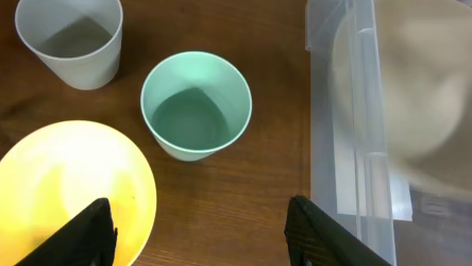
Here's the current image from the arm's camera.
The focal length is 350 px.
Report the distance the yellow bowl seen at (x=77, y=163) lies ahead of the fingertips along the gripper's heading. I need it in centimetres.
16.6
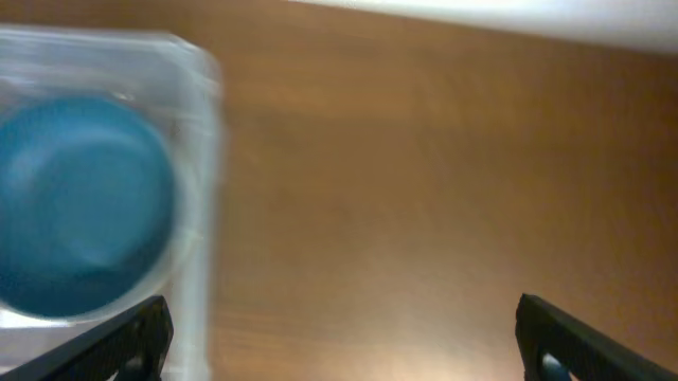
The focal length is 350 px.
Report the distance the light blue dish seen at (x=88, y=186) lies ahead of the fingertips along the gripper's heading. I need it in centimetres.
25.0
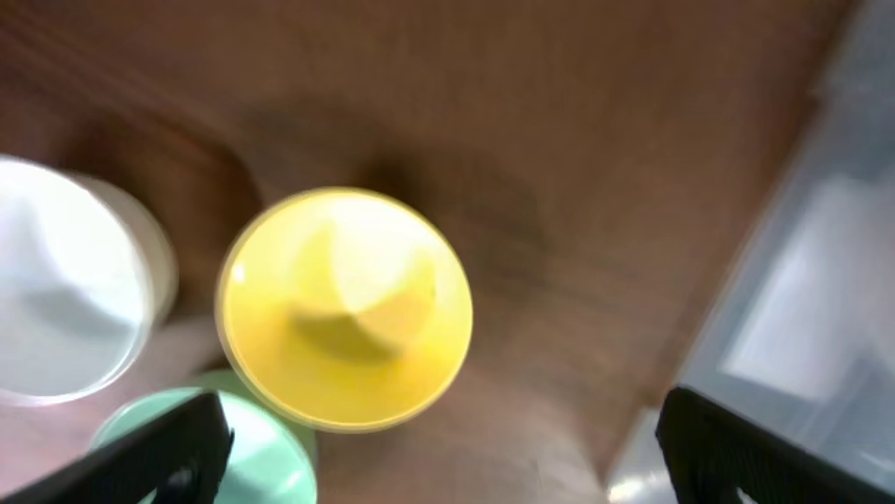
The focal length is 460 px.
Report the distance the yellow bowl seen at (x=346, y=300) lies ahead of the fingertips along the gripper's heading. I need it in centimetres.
14.7
